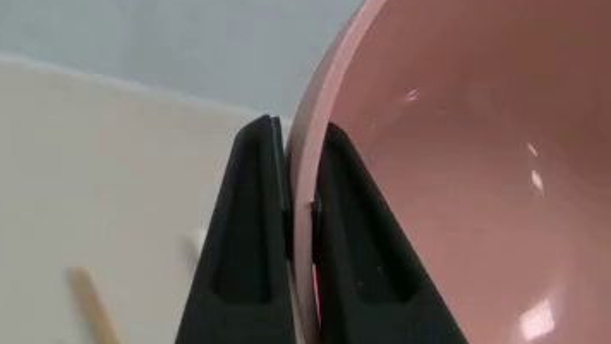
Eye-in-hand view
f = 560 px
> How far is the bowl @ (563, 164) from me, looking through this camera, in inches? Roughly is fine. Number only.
7
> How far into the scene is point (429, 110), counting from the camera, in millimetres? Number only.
159
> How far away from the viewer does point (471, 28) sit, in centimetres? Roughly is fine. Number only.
15
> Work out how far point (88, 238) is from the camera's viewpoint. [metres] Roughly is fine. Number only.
0.52
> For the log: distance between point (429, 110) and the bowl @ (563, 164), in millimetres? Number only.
43
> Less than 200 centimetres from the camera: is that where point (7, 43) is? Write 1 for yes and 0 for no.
1
